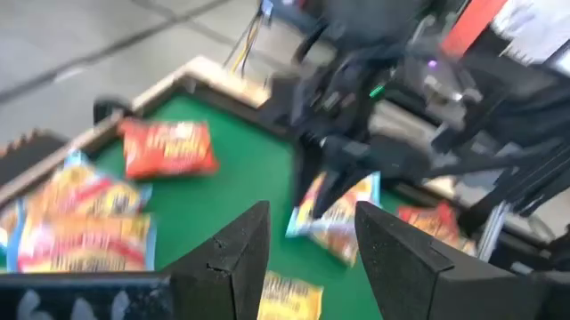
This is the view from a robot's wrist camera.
If this photo were rotated a quarter turn clockwise, would the yellow packet at (72, 244) end up above or below the orange Maruchan packet at (169, 150)? Answer in JSON.
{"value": "above"}
If you walked around to the far side and faced the camera, would the orange Maruchan packet at (169, 150) be on your left or right relative to the yellow packet at (72, 244)? Answer in JSON.
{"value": "left"}
If a point cloud filter discards everything nearer than a cutoff distance, which of the orange Maruchan packet at (169, 150) or the yellow packet at (72, 244) could survive while the other is cut? Answer in JSON.
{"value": "the orange Maruchan packet"}
Considering only the yellow packet at (72, 244) and the orange Maruchan packet at (169, 150), is the orange Maruchan packet at (169, 150) in the background or the foreground? Answer in JSON.
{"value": "the background"}
